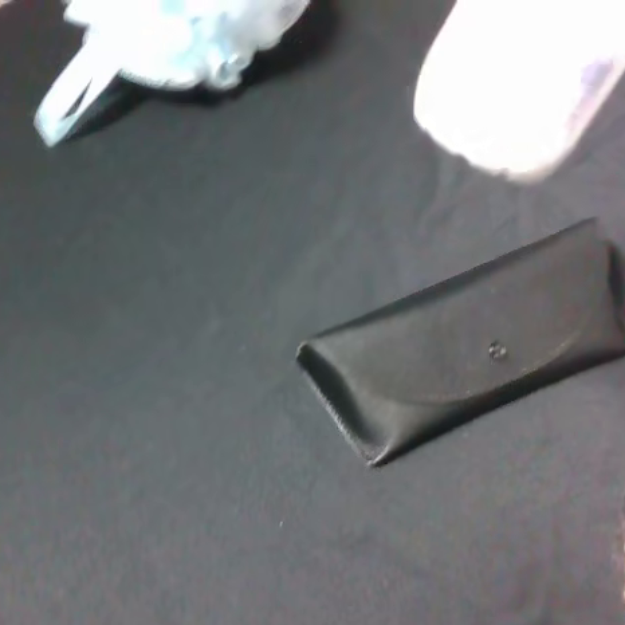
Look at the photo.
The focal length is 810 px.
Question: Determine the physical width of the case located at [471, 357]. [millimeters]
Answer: about 70 millimeters

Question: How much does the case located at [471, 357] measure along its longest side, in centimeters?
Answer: about 18.1 centimeters

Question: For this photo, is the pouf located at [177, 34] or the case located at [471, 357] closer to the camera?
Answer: the case

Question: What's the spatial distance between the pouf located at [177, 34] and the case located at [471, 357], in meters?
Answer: about 0.254 meters

